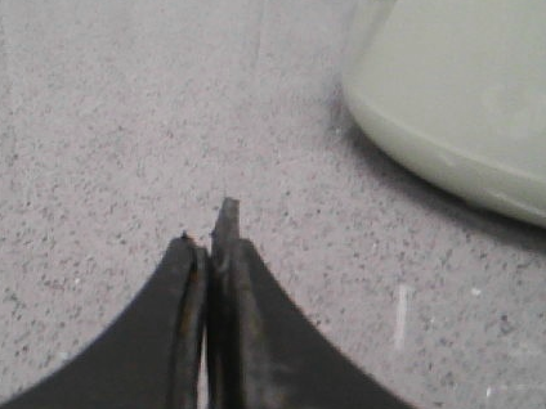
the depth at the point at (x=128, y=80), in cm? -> 43.7 centimetres
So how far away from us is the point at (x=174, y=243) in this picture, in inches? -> 4.9 inches
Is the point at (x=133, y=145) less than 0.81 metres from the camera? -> yes
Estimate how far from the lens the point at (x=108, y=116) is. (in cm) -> 37.8 centimetres
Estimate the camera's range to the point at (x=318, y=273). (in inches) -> 10.5 inches
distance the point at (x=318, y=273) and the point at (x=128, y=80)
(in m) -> 0.239 metres
